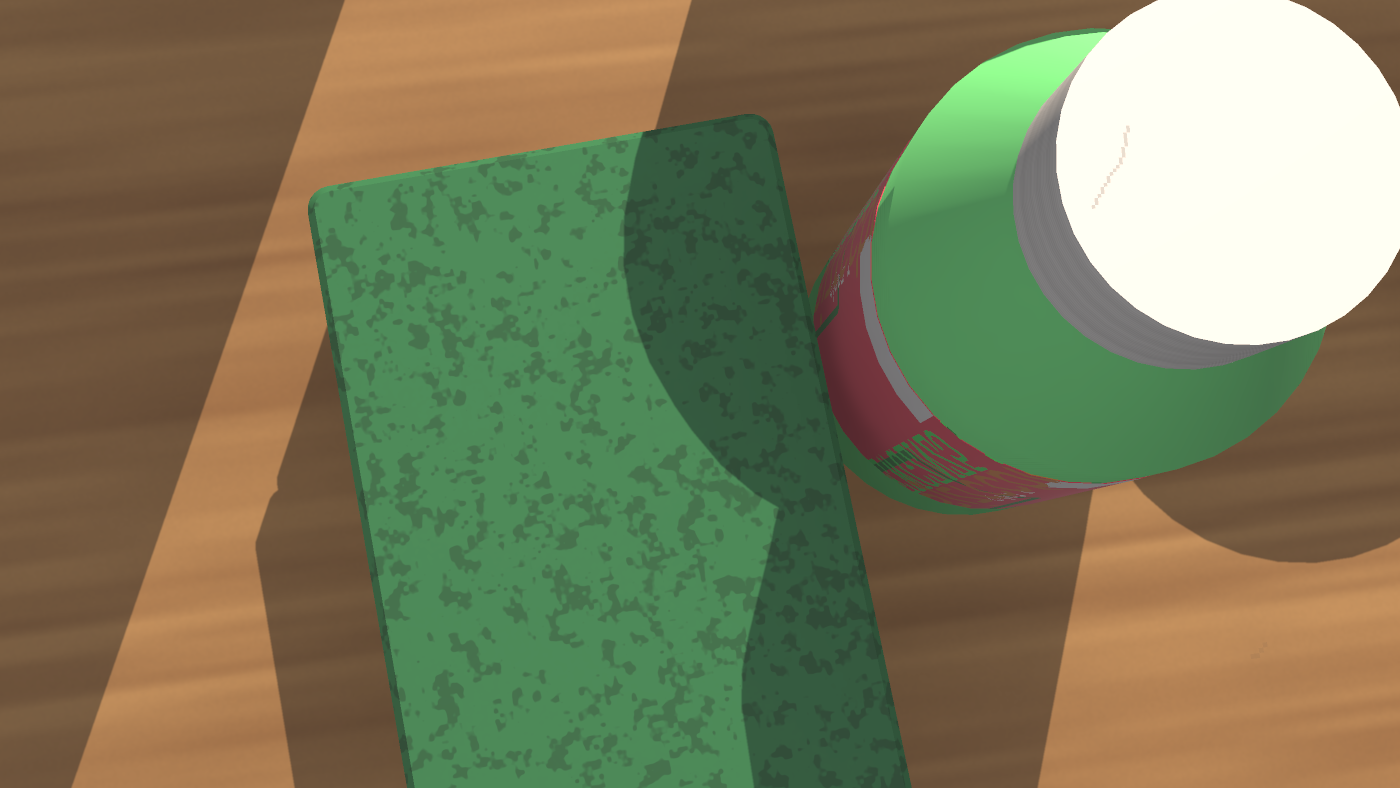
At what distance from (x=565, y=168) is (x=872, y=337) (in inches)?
1.82

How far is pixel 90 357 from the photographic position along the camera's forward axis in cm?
21.4

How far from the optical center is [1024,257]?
0.139 metres

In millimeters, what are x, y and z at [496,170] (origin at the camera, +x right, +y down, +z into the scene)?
(-25, -27, 189)

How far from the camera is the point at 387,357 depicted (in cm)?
18.5

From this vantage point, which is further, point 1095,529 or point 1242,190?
point 1095,529

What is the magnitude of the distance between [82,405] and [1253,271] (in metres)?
0.157

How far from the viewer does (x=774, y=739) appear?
182 mm

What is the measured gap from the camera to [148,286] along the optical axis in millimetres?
216

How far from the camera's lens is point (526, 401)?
185mm

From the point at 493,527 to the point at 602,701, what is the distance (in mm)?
24

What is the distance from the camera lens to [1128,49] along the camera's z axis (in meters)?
0.127

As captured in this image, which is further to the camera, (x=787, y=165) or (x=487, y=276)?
(x=787, y=165)

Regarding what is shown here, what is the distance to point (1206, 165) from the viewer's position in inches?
4.97

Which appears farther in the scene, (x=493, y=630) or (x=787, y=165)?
(x=787, y=165)

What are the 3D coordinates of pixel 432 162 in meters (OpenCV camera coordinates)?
(-0.038, -0.033, 0.221)

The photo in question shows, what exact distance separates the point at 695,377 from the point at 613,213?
0.022 metres
